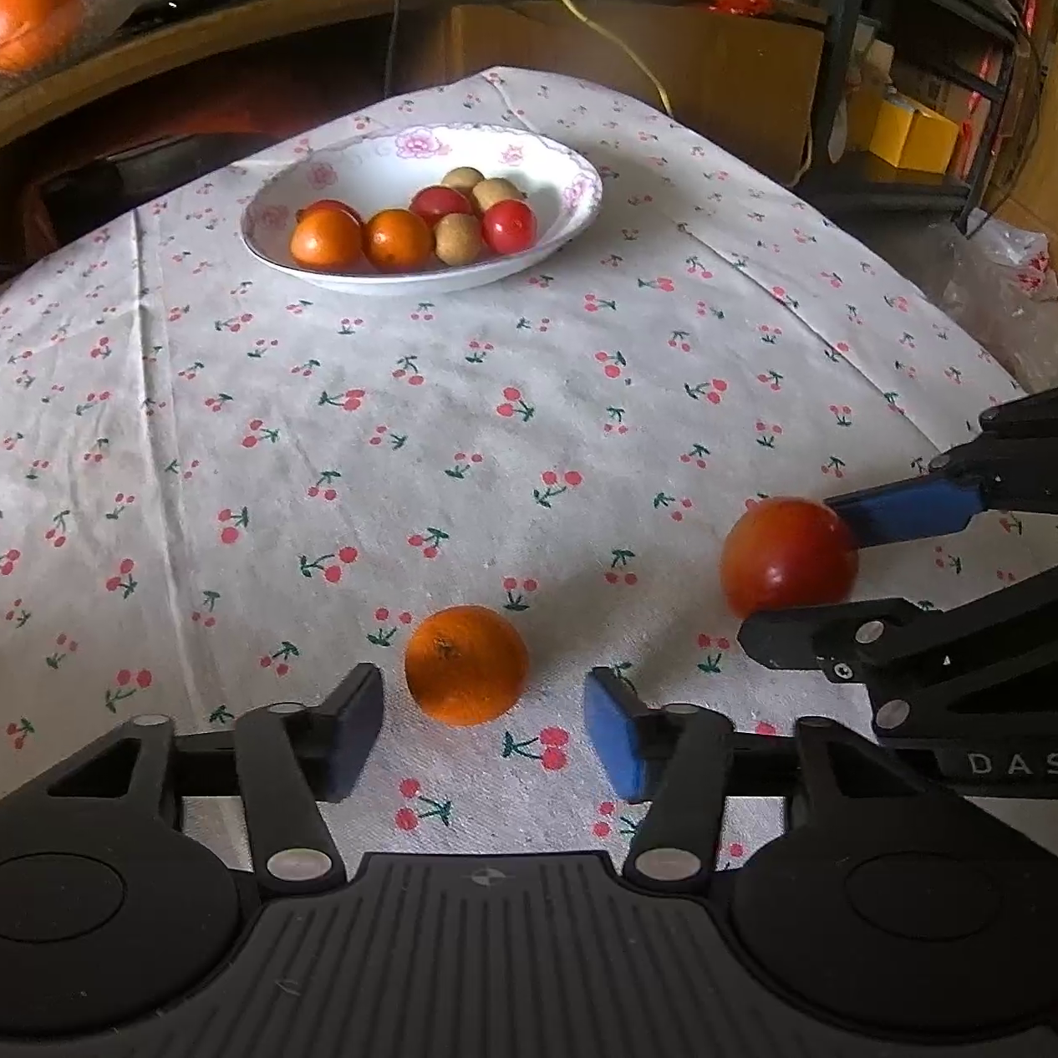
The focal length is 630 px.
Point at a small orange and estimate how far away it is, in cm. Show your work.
Pixel: (465, 663)
Edge pixels: (403, 666), (529, 666)
Span in pixels = 529 − 403 = 126 px
Actual span ≈ 3.2 cm
Depth = focal length × actual span / span in pixels = 630 × 3.2 / 126 = 16.0 cm
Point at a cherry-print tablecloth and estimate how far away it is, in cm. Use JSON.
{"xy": [404, 407], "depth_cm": 23.8}
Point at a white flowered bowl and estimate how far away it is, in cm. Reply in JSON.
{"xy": [556, 167], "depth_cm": 30.5}
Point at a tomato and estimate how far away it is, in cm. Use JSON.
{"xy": [787, 556], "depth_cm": 15.9}
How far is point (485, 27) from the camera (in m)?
0.376
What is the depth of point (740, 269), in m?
0.289
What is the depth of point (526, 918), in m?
0.053
